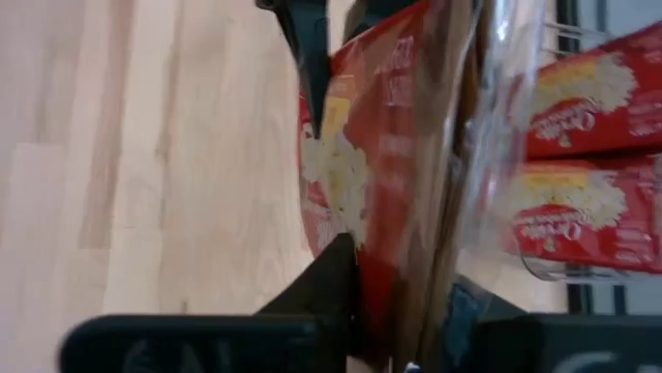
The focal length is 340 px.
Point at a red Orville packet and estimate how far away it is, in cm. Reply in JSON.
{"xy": [577, 203], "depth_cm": 32.5}
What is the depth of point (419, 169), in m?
0.07
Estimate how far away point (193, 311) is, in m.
0.33
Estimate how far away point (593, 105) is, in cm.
32.8
